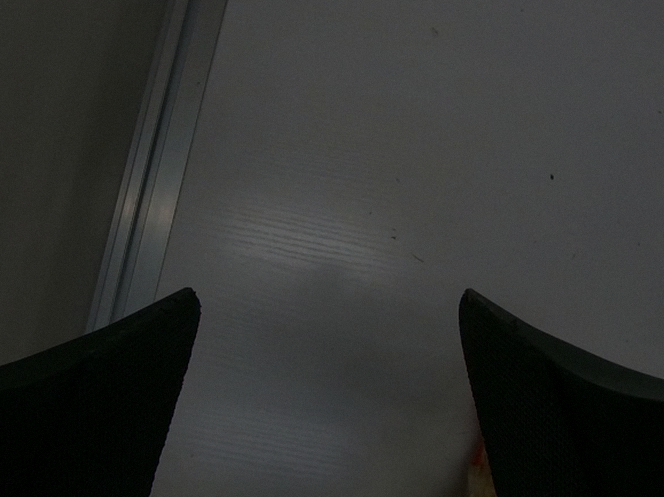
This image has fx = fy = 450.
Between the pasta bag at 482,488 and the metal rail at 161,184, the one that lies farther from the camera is the metal rail.
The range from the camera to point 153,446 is 12 cm.
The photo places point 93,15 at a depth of 33 cm.
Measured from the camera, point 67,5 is 33 cm away.
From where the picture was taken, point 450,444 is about 31 cm away.
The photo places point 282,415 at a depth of 31 cm.
